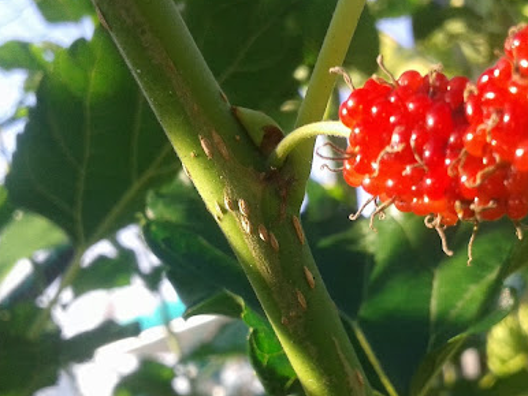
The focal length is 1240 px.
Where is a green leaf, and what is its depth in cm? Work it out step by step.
Position in the image: (88, 146)
Edge pixels: (77, 245), (101, 32)
Apparent size = sqrt((101 - 77)**2 + (245 - 32)**2) = 214 px
Physical size ~ 3.5 cm
Depth = focal length * physical size / apparent size = 1240 * 3.5 / 214 = 20.3 cm
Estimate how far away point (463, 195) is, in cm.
11.5
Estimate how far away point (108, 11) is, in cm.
12.4
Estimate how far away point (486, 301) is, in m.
0.174
